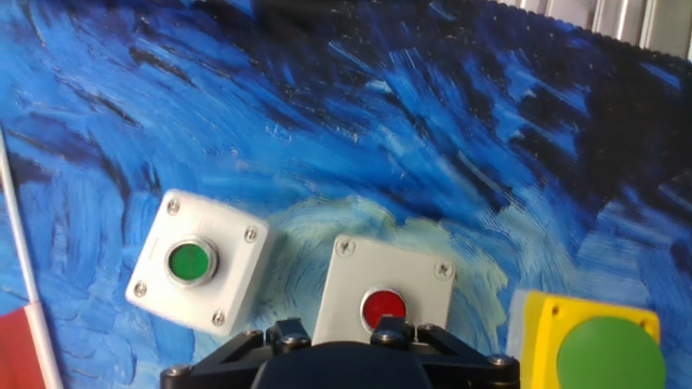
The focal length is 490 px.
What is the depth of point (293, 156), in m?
0.382
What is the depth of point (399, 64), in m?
0.390
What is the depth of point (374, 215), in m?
0.374
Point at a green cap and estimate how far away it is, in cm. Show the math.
Location: (609, 357)
Edges: (559, 353), (661, 353)
Size in pixels = 661 - 559 = 102 px
True size ≈ 5.7 cm
Depth = focal length · true size / size in pixels = 490 · 5.7 / 102 = 27.4 cm
